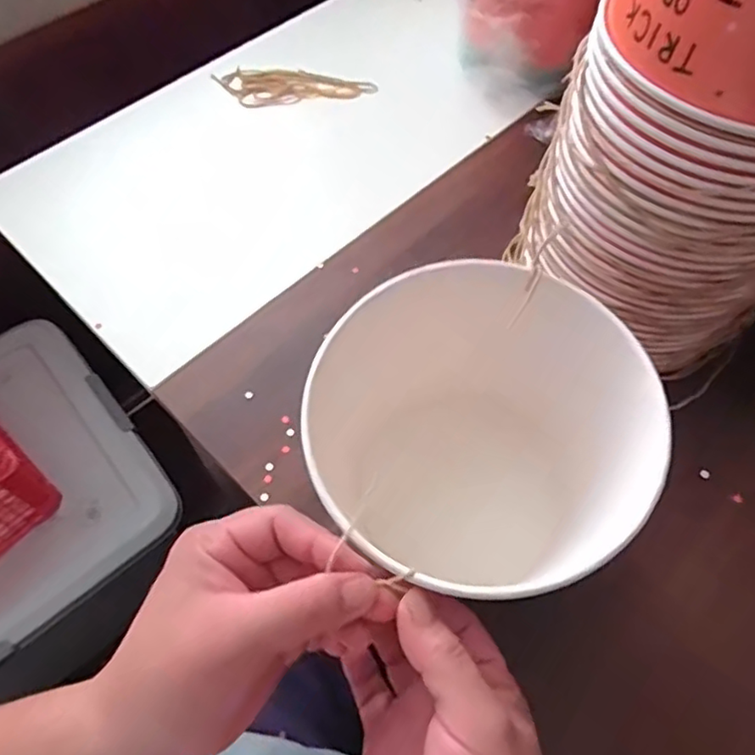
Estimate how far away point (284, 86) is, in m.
0.623
